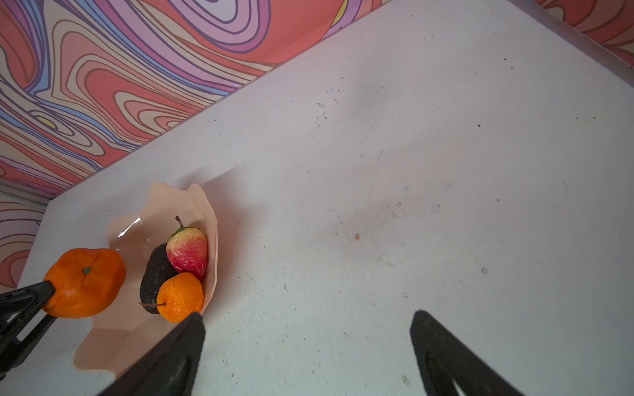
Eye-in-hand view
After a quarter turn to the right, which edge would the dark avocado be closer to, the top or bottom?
Top
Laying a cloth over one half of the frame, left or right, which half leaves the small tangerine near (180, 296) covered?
Left
